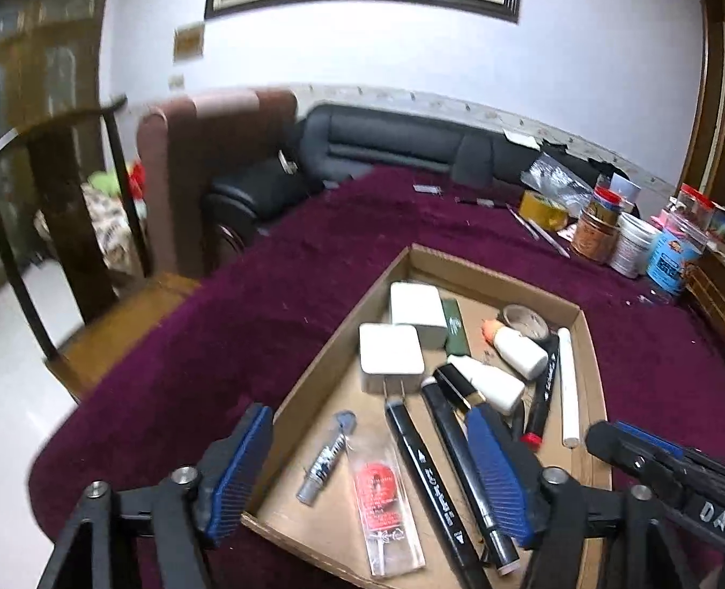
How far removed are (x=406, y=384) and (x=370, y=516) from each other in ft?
0.315

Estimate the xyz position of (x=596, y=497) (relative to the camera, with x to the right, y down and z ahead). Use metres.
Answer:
(0.060, 0.050, 0.056)

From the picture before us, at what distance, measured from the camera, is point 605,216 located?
0.443 meters

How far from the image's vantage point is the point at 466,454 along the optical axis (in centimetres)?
17.0

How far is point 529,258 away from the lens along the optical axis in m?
0.449

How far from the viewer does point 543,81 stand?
122.3cm

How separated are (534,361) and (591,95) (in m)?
1.779

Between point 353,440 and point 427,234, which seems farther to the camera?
point 427,234

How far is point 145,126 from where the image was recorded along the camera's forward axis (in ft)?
2.898

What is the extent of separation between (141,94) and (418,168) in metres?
2.188

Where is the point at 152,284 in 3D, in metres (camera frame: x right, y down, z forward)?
(-0.533, -0.038, 0.718)

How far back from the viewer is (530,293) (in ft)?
0.996

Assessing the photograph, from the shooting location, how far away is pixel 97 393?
0.179 metres

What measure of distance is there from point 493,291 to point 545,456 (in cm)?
17.8

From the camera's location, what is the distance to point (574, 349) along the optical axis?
270mm

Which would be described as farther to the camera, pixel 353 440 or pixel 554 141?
pixel 554 141

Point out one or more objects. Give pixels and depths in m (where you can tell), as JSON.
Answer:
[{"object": "yellow tape roll", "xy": [542, 208], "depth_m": 0.571}, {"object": "wooden chair", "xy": [44, 187]}, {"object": "cardboard tray", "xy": [494, 282], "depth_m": 0.317}, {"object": "red label", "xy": [384, 503], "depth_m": 0.150}, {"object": "black sofa", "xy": [392, 139], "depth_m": 1.419}]

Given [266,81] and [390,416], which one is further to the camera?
[266,81]
